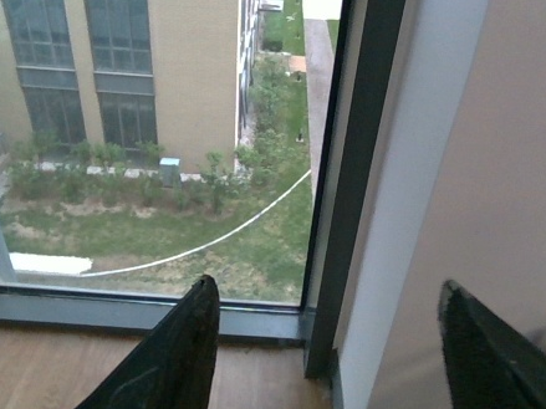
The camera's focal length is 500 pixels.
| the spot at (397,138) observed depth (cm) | 64.6 |
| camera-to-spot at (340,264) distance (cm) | 86.7 |
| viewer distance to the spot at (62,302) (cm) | 119.7 |
